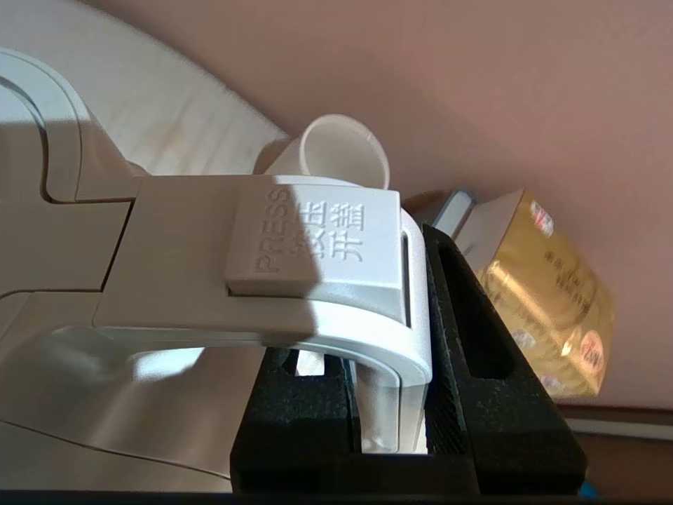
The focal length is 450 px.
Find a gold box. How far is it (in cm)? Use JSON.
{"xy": [542, 294], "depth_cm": 31.4}
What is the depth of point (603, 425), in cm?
70.6
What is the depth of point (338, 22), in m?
0.315
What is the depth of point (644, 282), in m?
0.432
